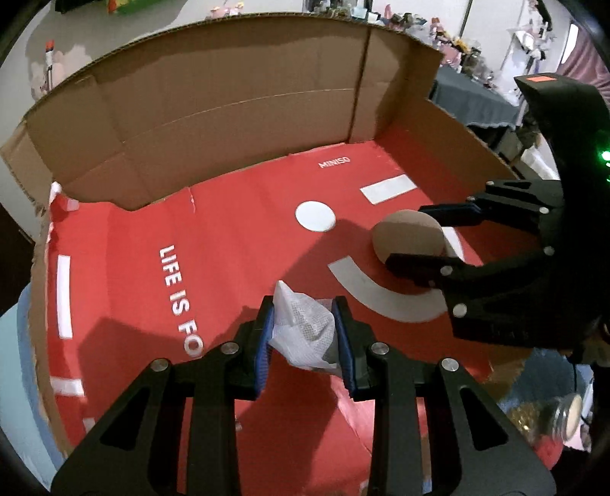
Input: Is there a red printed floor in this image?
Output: yes
